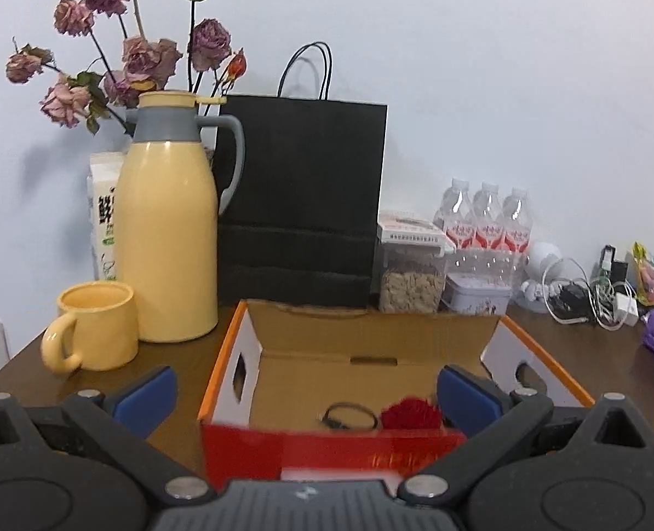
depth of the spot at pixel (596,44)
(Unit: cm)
64.1 cm.
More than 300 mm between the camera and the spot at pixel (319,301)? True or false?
True.
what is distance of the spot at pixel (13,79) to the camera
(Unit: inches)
17.7 in.
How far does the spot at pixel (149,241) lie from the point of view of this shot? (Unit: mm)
450 mm.
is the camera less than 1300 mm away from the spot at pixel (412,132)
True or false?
True.
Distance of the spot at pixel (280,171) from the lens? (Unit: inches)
23.4 in.
